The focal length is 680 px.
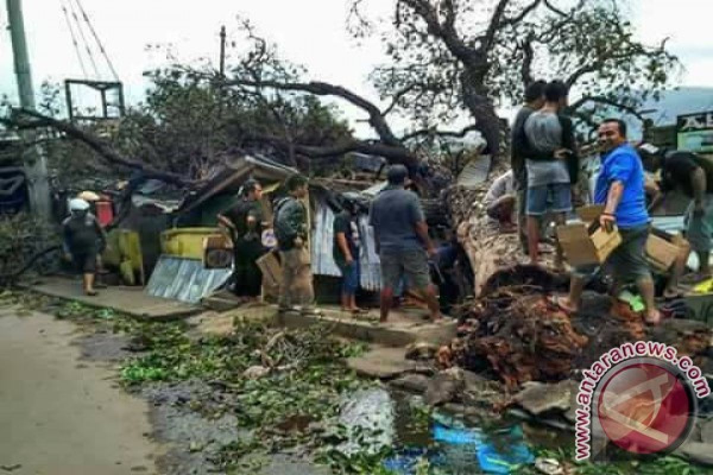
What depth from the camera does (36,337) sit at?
9.01 meters

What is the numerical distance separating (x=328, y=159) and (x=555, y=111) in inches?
297

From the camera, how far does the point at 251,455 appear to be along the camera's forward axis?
14.9 feet

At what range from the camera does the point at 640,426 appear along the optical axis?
418 cm

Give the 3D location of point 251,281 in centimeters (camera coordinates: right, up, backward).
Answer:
(-146, -61, -946)

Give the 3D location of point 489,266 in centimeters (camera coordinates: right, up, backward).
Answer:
(138, -30, -711)

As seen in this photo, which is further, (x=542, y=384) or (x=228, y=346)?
(x=228, y=346)

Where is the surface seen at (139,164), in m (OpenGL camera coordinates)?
(-4.28, 1.45, -13.50)

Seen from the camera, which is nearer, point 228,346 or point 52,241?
point 228,346

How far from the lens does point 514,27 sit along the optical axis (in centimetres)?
1150

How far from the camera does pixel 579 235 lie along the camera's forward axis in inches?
204

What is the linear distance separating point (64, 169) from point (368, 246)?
30.5 ft

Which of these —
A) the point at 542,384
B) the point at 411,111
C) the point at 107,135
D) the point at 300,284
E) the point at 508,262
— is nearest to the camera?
the point at 542,384

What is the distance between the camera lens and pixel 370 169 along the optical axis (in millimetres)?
14516

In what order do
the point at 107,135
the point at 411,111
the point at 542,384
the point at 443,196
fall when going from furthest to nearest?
the point at 107,135 > the point at 411,111 > the point at 443,196 > the point at 542,384

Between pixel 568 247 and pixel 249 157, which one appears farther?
pixel 249 157

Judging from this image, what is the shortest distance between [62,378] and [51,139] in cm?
895

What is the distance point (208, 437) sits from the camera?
4.95 metres

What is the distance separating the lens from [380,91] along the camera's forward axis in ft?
40.1

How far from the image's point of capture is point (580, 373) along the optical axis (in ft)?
17.1

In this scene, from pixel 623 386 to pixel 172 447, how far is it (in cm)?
312

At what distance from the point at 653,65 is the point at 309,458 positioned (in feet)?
30.9

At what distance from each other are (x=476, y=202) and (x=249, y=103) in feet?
18.1
